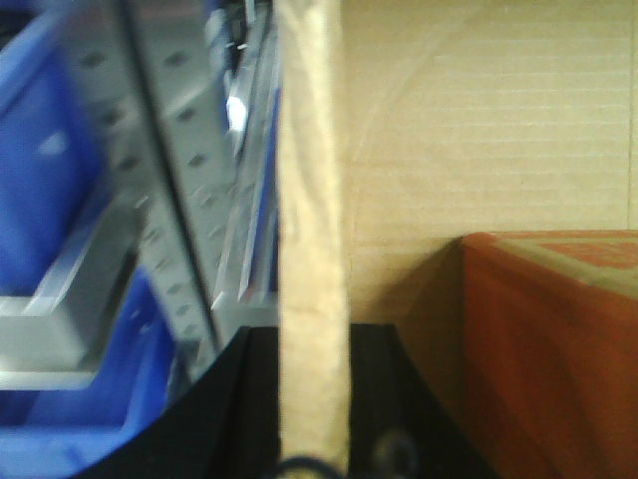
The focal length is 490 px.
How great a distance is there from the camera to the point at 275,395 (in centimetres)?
8.9

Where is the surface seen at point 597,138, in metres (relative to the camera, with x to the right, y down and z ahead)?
(0.144, -0.039, 0.247)

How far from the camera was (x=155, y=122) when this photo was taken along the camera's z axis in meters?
0.408

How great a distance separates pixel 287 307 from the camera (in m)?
0.079

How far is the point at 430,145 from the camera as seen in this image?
0.815 feet

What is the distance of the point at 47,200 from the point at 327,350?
1.288ft

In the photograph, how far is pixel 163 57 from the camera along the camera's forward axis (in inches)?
14.39

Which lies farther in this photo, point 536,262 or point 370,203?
point 370,203

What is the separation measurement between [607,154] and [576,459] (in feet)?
0.509

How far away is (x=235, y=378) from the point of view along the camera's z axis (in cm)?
8.9

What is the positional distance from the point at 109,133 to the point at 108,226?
0.258ft

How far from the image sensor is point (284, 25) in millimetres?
74

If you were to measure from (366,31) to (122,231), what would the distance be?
0.296m

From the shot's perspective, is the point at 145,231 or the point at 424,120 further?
the point at 145,231

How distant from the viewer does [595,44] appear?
0.792 ft

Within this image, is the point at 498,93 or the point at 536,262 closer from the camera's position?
the point at 536,262

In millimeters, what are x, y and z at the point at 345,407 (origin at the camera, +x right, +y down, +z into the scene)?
(6, 30, 78)

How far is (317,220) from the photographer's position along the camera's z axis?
78 mm

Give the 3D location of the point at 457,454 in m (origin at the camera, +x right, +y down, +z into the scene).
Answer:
(0.021, 0.033, 0.069)

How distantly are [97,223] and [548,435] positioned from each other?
0.363 m

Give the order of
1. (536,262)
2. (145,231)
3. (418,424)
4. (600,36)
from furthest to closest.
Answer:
(145,231) → (600,36) → (536,262) → (418,424)

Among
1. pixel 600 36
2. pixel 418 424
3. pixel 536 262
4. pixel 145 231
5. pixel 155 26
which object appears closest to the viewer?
pixel 418 424

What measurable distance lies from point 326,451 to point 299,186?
1.57 inches
